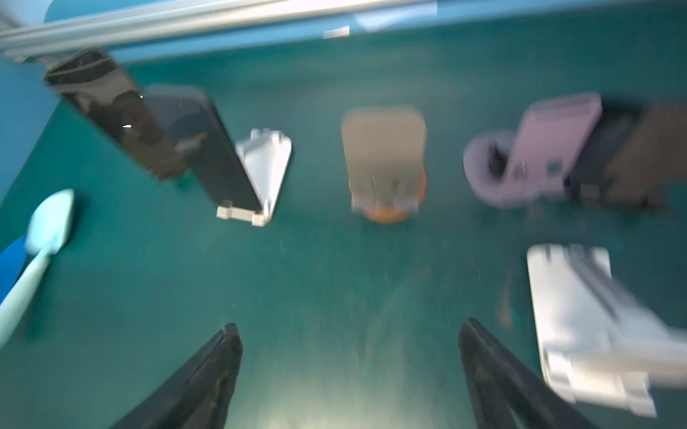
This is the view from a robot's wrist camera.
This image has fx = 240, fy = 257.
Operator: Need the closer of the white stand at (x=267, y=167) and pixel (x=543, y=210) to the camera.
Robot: That's pixel (x=543, y=210).
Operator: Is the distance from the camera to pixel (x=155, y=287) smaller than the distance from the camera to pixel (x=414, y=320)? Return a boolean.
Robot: false
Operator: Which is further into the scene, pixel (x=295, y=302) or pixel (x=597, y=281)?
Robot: Pixel (x=295, y=302) lies farther out.
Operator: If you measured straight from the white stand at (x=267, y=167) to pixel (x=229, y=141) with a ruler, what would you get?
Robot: Roughly 10.4 cm.
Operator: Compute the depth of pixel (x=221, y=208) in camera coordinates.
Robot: Depth: 30.3 cm.
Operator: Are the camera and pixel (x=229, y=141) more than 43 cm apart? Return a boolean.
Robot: false
